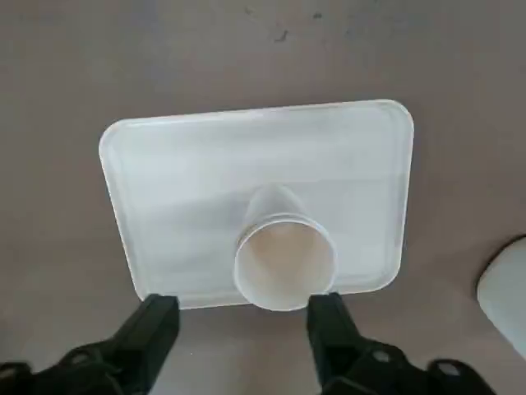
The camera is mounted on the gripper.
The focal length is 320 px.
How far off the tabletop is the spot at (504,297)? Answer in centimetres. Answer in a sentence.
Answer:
It's 4.4 cm up.
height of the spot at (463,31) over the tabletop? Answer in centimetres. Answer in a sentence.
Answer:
It's 0.0 cm up.
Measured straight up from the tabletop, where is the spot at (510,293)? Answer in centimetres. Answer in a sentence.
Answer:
Its height is 4.8 cm.
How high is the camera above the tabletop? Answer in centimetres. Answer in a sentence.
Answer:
The camera is at 31.5 cm.
